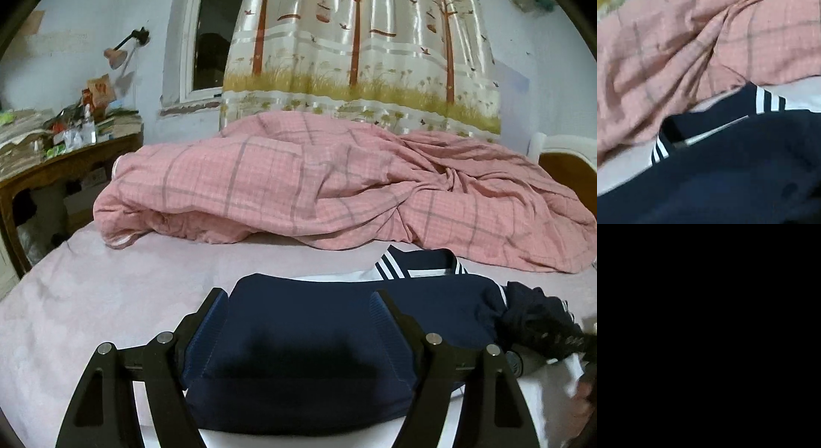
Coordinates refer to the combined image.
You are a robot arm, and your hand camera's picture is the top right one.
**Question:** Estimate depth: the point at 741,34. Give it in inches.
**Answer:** 14.8in

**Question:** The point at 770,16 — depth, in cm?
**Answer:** 34.6cm

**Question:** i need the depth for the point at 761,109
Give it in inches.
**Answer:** 10.3in

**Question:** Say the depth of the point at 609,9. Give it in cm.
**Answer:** 95.0cm

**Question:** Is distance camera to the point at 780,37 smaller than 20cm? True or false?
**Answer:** false

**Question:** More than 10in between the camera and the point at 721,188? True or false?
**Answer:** false

